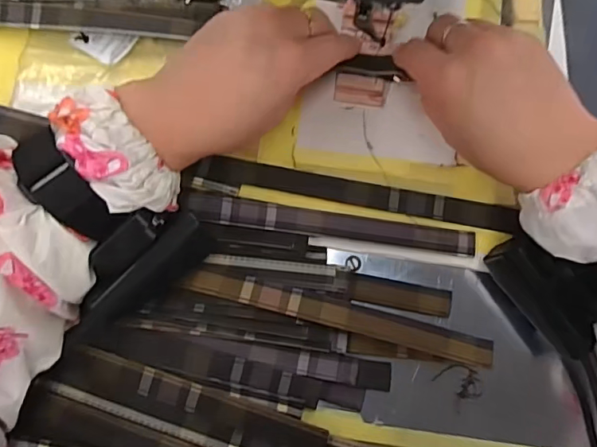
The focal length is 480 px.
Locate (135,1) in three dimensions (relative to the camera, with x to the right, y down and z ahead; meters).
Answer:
(-0.107, -0.146, 0.315)

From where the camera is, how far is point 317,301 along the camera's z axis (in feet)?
0.876

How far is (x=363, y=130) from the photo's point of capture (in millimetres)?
309

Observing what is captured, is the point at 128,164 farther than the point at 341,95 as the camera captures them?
No

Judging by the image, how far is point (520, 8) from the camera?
326mm

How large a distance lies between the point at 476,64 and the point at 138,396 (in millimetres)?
252

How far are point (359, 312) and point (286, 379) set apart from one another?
2.17 inches

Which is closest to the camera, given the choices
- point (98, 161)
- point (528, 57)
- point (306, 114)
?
point (98, 161)

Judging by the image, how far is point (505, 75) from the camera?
23.7 cm

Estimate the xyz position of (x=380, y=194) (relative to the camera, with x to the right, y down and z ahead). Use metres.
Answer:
(0.050, -0.018, 0.294)

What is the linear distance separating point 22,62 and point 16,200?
14.9 centimetres

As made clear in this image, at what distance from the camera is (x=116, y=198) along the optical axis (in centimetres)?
22.7

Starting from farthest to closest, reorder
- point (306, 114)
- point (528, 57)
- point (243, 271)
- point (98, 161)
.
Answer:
point (306, 114) > point (243, 271) > point (528, 57) > point (98, 161)

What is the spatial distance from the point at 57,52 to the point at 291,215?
194mm

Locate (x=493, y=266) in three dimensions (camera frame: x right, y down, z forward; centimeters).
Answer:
(11.2, 2.5, 27.8)

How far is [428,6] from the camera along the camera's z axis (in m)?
0.328

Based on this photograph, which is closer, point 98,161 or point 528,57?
point 98,161

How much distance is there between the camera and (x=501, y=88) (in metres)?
0.236

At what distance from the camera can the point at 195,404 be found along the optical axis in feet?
0.870

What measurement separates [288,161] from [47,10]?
7.34 inches

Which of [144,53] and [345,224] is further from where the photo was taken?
[144,53]

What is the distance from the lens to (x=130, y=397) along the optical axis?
0.267 meters

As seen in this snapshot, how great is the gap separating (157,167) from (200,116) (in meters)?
0.036
